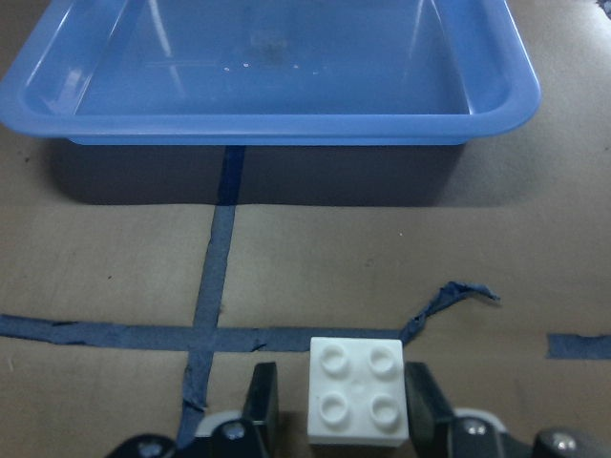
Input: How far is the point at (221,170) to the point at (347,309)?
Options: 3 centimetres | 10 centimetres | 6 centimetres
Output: 10 centimetres
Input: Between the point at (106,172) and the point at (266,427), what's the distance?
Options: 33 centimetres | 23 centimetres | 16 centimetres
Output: 16 centimetres
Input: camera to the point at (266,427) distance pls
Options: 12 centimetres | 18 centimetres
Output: 12 centimetres
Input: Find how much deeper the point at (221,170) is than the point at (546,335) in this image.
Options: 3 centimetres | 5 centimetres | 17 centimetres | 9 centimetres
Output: 5 centimetres
